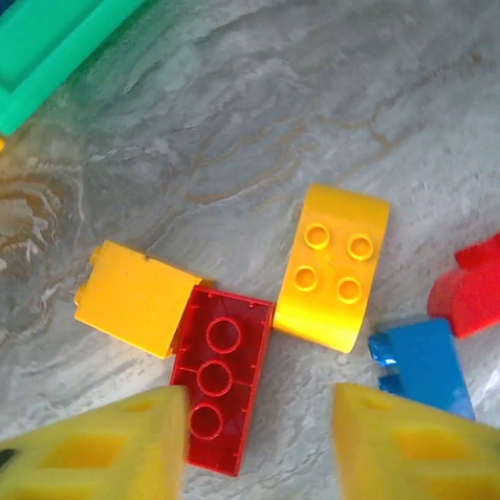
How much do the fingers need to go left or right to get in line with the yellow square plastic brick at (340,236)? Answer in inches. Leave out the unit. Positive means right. 1.2
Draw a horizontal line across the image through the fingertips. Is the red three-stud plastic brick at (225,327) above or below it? Above.
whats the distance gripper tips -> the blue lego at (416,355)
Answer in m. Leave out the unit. 0.073
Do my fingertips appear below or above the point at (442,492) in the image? Above.
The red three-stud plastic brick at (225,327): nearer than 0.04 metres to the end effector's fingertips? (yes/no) No.
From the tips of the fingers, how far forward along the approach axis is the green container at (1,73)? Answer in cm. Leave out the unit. 10.1
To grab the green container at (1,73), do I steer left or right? left
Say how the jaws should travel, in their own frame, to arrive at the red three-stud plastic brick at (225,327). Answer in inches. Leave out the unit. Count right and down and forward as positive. [-0.4, 0.8, 2.3]
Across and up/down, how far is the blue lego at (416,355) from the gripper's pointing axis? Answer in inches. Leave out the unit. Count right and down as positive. [2.2, 0.8]
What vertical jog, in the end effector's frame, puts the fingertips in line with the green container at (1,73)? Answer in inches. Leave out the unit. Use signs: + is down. -2.6
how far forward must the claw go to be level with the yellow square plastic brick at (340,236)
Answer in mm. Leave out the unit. 71
